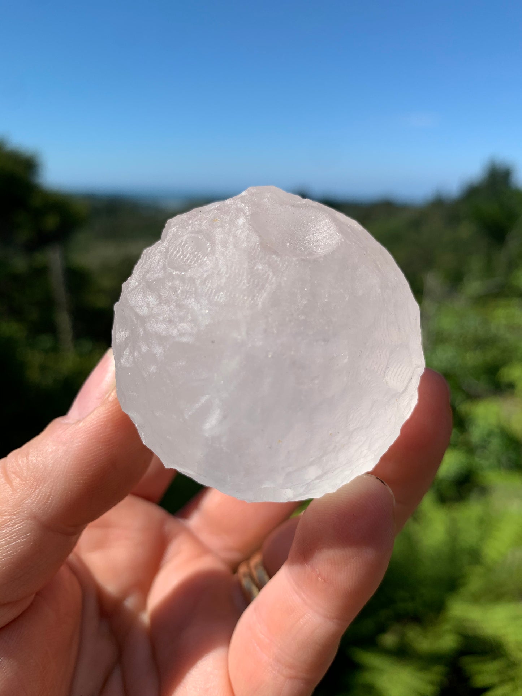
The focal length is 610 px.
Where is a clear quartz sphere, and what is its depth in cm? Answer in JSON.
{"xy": [268, 347], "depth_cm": 9.6}
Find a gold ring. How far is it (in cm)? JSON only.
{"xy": [253, 576], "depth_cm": 14.1}
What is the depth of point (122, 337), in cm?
10.9
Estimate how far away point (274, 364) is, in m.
0.097
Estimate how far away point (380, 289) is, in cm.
10.5
